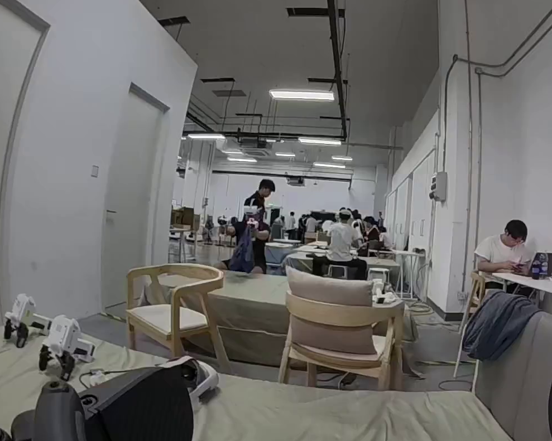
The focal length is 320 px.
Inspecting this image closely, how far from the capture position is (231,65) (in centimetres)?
817.0

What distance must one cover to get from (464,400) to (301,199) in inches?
281.75

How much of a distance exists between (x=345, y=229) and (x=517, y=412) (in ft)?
14.442

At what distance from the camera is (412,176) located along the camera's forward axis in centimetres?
591.9

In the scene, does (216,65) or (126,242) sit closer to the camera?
(126,242)

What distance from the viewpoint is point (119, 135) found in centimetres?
306.5

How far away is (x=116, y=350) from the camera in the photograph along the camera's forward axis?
1.175m

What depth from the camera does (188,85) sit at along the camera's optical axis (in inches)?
160.25

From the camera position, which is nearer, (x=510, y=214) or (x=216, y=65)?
(x=510, y=214)

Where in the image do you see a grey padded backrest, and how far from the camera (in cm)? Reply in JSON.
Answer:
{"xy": [528, 384], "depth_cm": 53.3}

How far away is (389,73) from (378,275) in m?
5.407

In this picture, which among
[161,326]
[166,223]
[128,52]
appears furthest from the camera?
[166,223]

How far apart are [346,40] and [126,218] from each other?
5.747 metres

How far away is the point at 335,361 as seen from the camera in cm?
136.4

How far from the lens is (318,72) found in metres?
7.962

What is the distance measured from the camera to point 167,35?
3322 millimetres

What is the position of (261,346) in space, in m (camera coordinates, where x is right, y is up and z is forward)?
(-0.135, -0.869, 2.132)

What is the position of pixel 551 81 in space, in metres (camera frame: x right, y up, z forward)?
(2.488, 1.354, 1.984)
